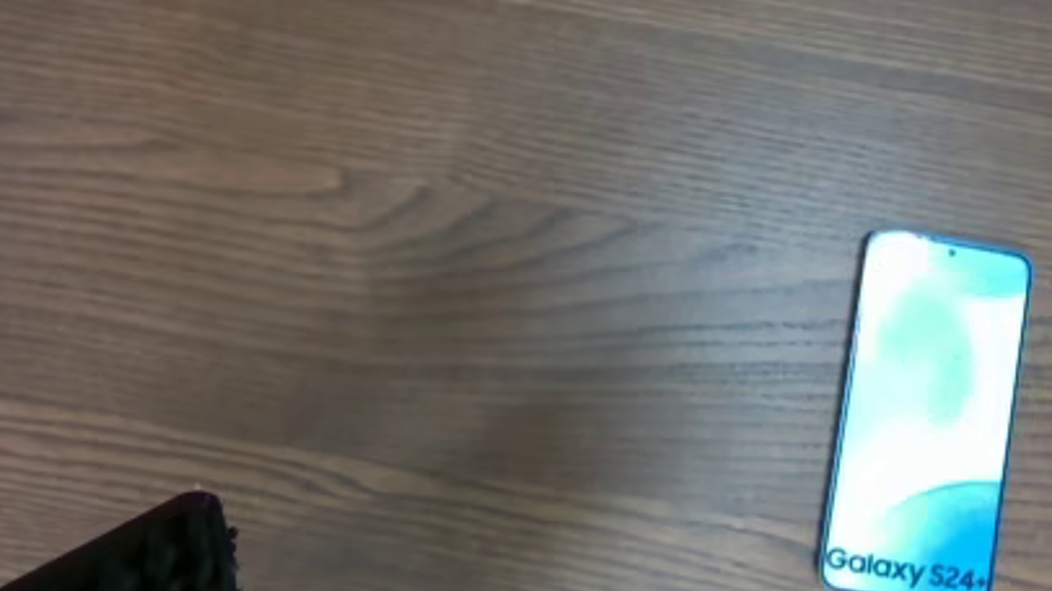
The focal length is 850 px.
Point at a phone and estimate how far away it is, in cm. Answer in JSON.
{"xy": [910, 530], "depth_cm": 36.2}
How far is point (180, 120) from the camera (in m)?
0.373
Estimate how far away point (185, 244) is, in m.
0.368
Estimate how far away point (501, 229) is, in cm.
37.4
